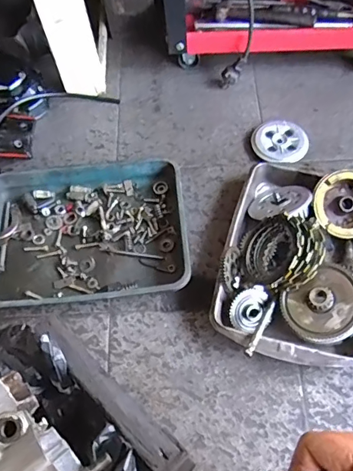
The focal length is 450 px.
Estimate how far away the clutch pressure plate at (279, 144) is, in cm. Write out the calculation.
Endpoints: (250, 141), (309, 141)
Physical size ≈ 11.8 cm
Size in the image = 309 - 250 = 59 px
Depth = focal length · physical size / size in the image = 450 · 11.8 / 59 = 90.0 cm
